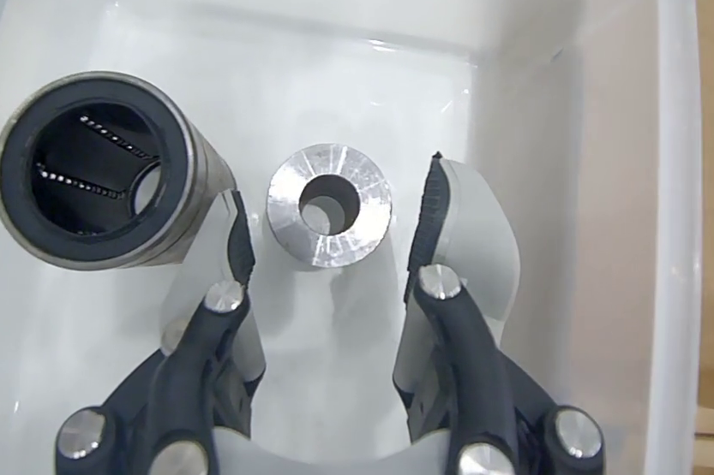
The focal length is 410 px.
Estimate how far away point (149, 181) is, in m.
0.17
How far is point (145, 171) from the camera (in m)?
0.17
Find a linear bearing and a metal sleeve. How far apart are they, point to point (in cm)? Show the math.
Linear bearing: pixel (99, 173), depth: about 13.7 cm
Metal sleeve: pixel (366, 204), depth: about 12.6 cm
Gap in the image plane: about 9.0 cm
Depth gap = 13.7 - 12.6 = 1.1 cm
Straight-line distance = sqrt(gap in the image plane^2 + depth gap^2) = sqrt(9.0^2 + 1.1^2) = 9.1 cm
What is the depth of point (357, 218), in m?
0.13
